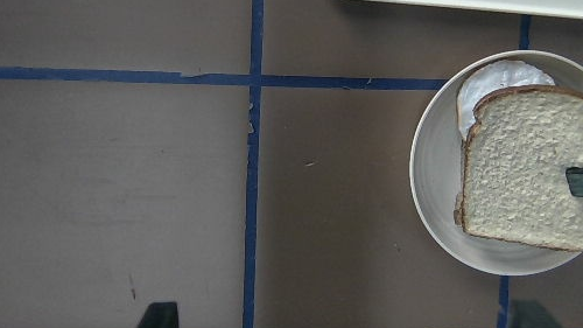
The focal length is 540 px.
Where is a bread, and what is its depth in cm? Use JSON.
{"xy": [533, 131], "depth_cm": 44.0}
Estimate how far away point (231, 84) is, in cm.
47.1
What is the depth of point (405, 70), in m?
0.48
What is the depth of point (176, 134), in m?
0.47
